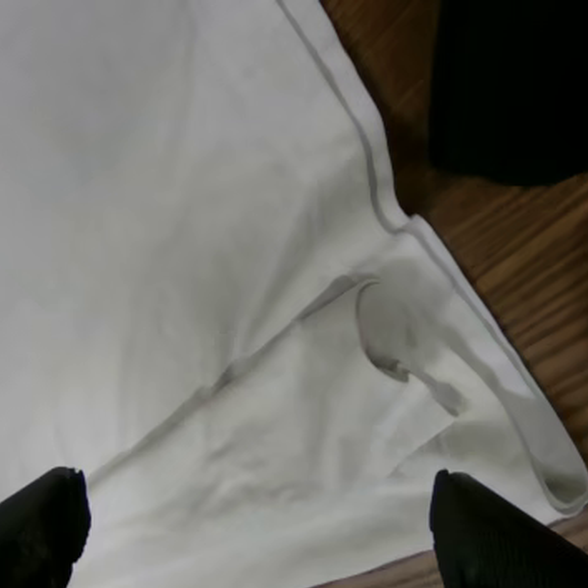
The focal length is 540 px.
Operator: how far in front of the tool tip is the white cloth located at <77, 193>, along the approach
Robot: 145 mm
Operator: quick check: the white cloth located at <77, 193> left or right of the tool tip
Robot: left
